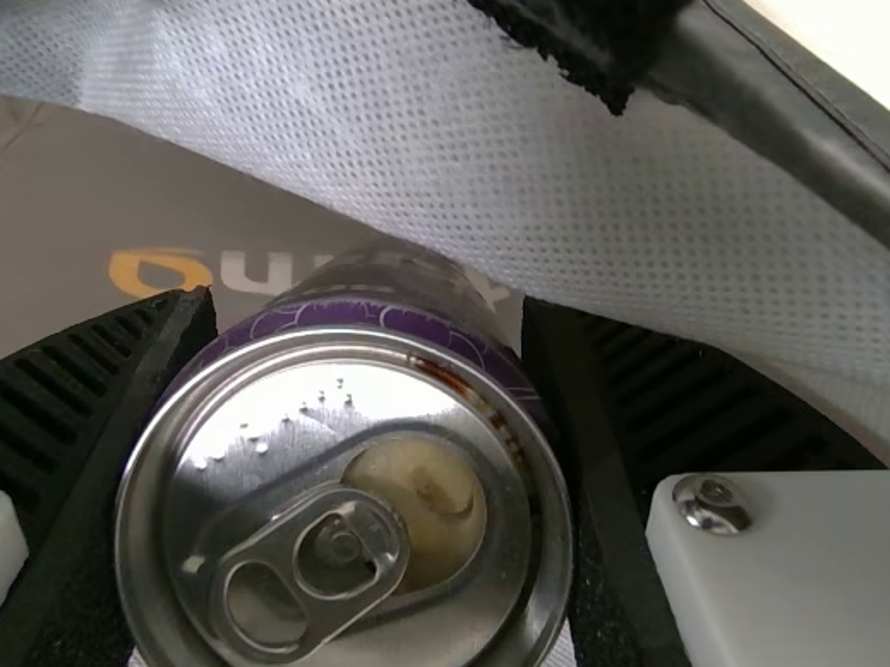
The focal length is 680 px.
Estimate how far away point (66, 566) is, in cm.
6.6
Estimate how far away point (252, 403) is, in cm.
8.1
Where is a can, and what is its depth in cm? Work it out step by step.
Location: (342, 503)
Endpoints: (131, 458), (554, 458)
Size in pixels = 554 - 131 = 423 px
Real size: about 4.9 cm
Distance from the camera = focal length * real size / size in pixels = 680 * 4.9 / 423 = 7.9 cm
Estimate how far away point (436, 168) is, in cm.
8.9
